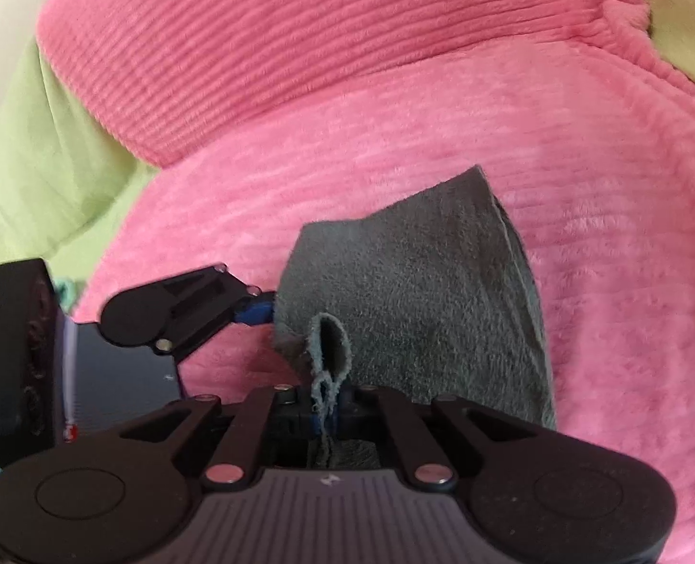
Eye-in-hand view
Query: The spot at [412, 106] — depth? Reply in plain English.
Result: Seen from the camera, the spot at [412, 106] lies at a depth of 0.329 m.
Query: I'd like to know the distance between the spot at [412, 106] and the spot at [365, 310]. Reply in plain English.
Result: The Euclidean distance from the spot at [412, 106] to the spot at [365, 310] measures 0.270 m.
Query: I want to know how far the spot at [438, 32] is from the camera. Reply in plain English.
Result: From where the picture was taken, the spot at [438, 32] is about 0.352 m away.
